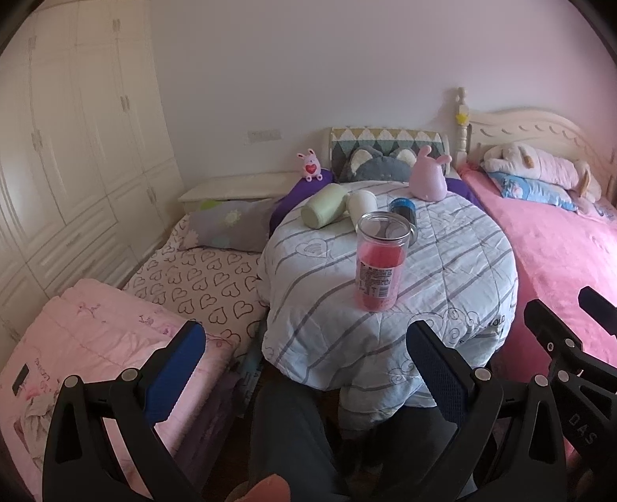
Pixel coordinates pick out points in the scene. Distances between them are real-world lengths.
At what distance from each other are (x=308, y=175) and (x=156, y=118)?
1.55m

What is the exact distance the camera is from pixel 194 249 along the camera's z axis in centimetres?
135.3

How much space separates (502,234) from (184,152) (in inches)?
88.46

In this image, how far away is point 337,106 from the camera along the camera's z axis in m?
1.34

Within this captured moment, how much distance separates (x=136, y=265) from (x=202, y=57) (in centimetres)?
172.5

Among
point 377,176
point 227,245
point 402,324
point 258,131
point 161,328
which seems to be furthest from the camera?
point 258,131

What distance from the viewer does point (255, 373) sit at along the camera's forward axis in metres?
0.89

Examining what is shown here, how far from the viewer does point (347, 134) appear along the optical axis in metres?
1.30

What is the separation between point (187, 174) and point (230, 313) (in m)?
1.61

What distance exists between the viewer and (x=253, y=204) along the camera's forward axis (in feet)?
4.42

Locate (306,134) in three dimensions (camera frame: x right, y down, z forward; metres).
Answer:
(-0.008, -0.780, 1.506)

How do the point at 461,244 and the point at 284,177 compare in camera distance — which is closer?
the point at 461,244

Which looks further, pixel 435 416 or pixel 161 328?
pixel 161 328

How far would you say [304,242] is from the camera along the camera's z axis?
510 mm

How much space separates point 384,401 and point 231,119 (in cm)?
187.5

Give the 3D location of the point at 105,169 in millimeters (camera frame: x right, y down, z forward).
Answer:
(-1458, -590, 1215)

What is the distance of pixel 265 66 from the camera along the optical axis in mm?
1266

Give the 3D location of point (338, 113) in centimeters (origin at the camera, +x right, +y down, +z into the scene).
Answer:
(19.6, -87.2, 136.2)

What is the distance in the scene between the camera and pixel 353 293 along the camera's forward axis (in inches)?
15.05

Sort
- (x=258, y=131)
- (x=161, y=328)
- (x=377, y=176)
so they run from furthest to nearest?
(x=258, y=131), (x=377, y=176), (x=161, y=328)

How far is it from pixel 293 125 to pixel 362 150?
0.56 meters

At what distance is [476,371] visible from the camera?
2.56 inches

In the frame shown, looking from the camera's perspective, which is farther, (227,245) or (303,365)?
(227,245)
